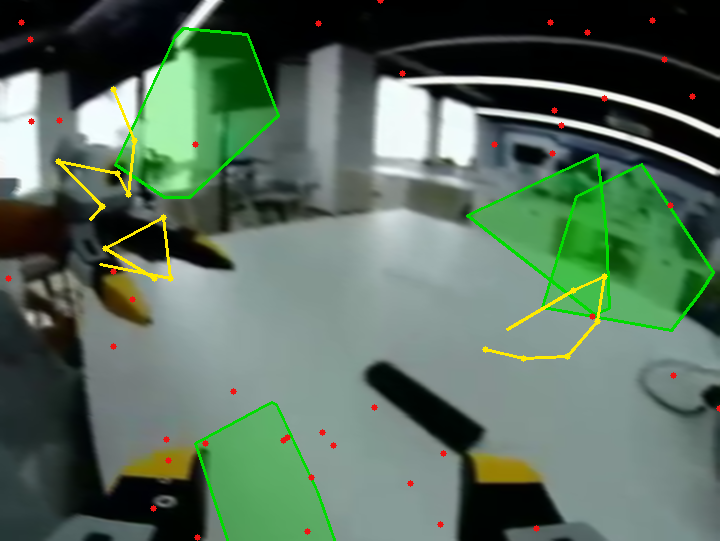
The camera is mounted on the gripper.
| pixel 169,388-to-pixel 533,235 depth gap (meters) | 2.3 |
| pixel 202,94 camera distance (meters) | 3.2 |
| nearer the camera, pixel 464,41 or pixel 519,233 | pixel 519,233 |
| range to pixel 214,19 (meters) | 2.7 |
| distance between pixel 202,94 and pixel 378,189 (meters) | 2.4 |
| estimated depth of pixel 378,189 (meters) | 3.8 |
